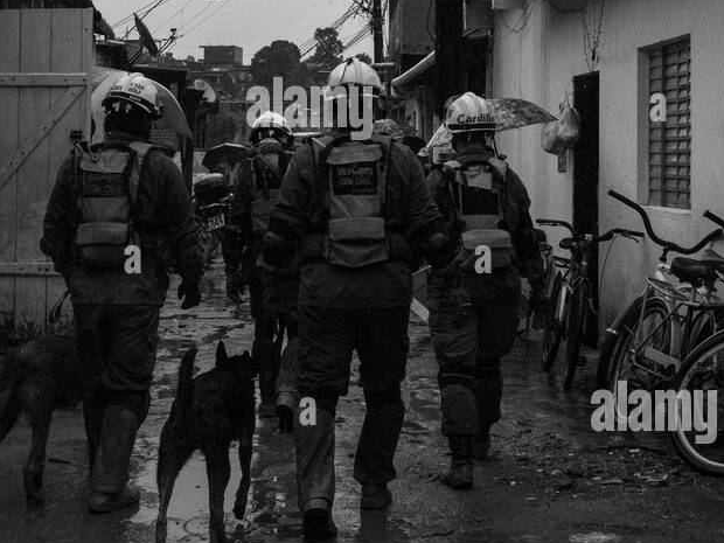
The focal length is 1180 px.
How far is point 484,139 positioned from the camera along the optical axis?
22.8 feet

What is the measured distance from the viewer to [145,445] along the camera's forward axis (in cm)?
721

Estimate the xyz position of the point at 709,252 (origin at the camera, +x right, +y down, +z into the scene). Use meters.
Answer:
(2.25, -0.13, 7.82)

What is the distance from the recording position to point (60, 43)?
9.50 meters

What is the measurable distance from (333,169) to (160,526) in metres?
1.92

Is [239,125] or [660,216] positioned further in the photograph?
[239,125]

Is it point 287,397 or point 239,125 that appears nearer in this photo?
point 287,397

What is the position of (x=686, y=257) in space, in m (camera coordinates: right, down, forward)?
(2.06, -0.10, 7.65)

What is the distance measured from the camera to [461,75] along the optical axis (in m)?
11.5

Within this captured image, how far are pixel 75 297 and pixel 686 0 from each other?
527cm

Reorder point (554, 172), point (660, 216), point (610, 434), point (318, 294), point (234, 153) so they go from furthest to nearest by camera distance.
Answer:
point (234, 153) → point (554, 172) → point (660, 216) → point (610, 434) → point (318, 294)

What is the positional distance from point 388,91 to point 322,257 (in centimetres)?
2342

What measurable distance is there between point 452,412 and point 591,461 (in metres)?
1.15

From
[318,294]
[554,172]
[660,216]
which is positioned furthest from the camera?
[554,172]

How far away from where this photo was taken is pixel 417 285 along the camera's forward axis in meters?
8.52

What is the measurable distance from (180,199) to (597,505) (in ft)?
8.40

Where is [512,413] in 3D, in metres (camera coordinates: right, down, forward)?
(1.02, 0.96, 8.25)

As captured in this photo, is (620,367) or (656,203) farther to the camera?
(656,203)

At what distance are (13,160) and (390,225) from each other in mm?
4757

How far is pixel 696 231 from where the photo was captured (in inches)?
338

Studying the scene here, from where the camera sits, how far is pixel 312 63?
5806cm

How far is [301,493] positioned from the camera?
5.38 metres

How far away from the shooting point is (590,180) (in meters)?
11.7
